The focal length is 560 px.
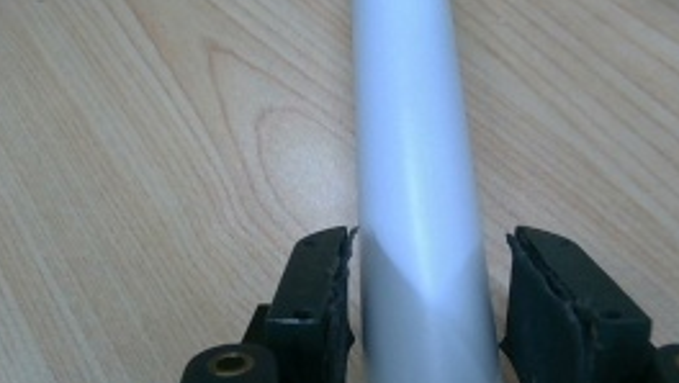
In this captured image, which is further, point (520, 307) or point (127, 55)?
point (127, 55)

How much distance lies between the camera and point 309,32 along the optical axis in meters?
0.160

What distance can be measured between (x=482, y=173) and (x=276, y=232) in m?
0.051

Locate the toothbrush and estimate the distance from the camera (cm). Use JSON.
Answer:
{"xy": [415, 186], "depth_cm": 9.6}

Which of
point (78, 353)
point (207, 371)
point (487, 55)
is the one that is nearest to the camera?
point (207, 371)

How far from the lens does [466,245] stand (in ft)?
0.303

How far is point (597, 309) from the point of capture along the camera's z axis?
2.70 inches

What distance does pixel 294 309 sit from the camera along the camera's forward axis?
74 mm

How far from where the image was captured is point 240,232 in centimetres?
13.4

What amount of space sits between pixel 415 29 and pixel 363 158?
2.9cm

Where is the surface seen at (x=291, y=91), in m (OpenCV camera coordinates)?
(-0.012, -0.026, 0.151)

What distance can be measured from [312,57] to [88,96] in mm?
62

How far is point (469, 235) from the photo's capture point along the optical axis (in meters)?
0.094

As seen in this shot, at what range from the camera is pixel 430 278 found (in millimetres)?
89

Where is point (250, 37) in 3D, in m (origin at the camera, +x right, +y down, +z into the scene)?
(-0.024, -0.043, 0.162)

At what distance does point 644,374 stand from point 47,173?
144 mm

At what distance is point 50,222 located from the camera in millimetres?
143

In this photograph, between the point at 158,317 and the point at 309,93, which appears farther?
the point at 309,93
